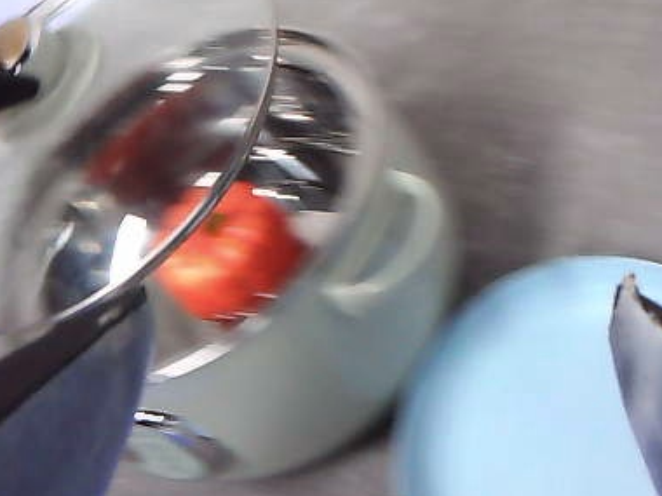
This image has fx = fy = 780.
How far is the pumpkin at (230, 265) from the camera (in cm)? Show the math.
Physical span ≈ 7.7 cm
Endpoints: (190, 313), (281, 207)
Span in pixels = √((281 - 190)² + (313 - 207)²) = 140 px
Depth = focal length × physical span / span in pixels = 780 × 7.7 / 140 = 42.9 cm
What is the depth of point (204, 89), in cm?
47.5
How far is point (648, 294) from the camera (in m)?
0.408
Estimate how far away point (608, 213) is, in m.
0.467
